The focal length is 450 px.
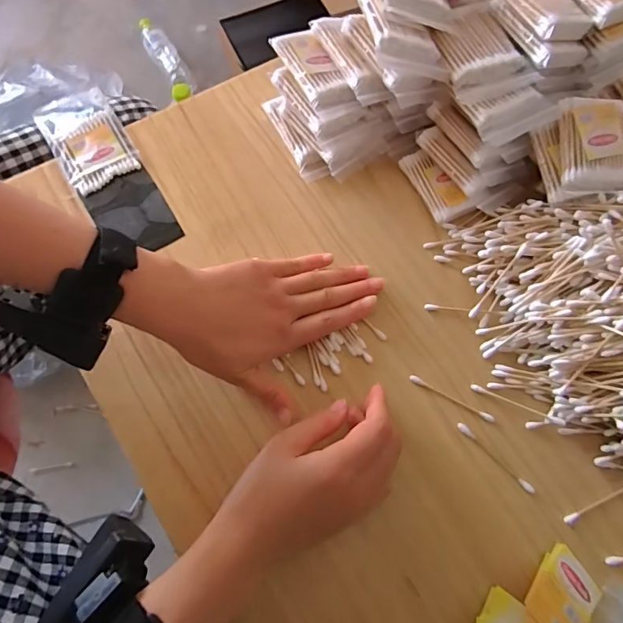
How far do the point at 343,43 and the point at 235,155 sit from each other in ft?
0.44

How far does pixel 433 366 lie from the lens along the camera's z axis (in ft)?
1.21

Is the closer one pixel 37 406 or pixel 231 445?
pixel 231 445

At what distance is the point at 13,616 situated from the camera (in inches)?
11.78

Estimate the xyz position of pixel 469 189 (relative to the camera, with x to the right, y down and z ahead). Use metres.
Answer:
(0.135, -0.105, 0.387)

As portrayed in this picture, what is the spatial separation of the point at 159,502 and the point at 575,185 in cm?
40.2

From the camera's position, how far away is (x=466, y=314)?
15.10 inches

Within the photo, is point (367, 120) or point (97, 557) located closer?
point (97, 557)

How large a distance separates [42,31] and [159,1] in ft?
1.01

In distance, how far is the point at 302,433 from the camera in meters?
0.31

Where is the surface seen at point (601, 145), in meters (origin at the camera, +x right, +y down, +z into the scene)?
(0.231, -0.133, 0.361)

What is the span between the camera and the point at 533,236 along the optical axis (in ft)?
1.21

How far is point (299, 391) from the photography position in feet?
1.17

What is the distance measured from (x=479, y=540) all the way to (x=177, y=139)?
0.42m

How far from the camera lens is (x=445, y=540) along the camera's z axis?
0.33 m

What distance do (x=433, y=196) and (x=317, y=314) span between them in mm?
156

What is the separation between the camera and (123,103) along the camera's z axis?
47.7cm

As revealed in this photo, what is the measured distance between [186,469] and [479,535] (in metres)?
0.22

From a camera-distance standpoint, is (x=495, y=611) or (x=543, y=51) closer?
(x=495, y=611)

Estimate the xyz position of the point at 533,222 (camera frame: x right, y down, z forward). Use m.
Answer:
(0.187, -0.075, 0.381)

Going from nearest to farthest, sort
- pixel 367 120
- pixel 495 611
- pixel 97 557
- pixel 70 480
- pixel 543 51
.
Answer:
1. pixel 97 557
2. pixel 495 611
3. pixel 543 51
4. pixel 367 120
5. pixel 70 480

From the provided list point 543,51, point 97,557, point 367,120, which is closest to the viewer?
point 97,557

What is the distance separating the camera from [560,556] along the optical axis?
13.01 inches
